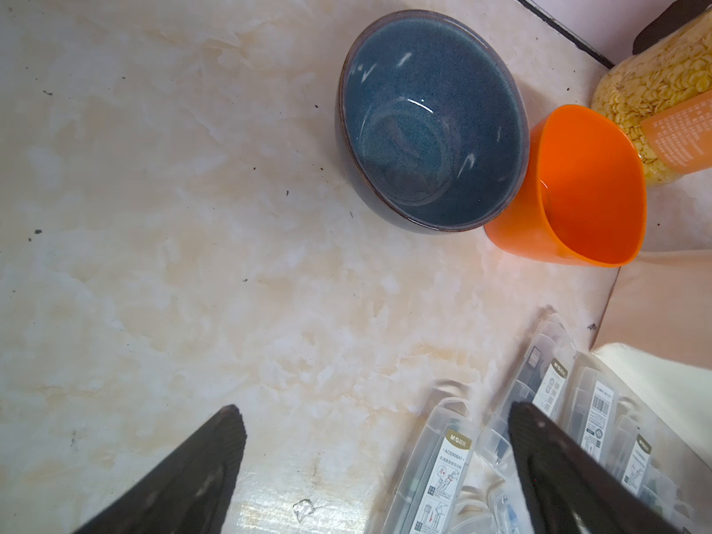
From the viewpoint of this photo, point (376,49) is 18.8 cm away.
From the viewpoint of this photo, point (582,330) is 28.8 cm away.
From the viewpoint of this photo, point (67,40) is 19.2 cm away.
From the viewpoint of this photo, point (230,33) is 21.9 cm away.
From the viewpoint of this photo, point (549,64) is 30.7 cm away.
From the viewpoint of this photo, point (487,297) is 26.1 cm away.
